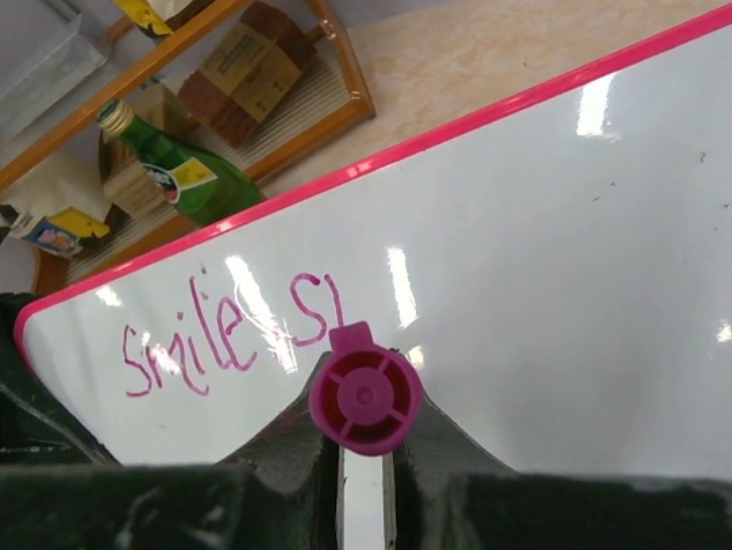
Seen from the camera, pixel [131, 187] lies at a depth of 62.9 centimeters.
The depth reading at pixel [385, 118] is 54.3 centimeters.
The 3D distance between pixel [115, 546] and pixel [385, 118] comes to 54.1 centimeters.
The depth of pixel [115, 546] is 3.3 centimeters.
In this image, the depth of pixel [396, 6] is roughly 62.1 centimeters.
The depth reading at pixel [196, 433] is 26.3 centimeters.
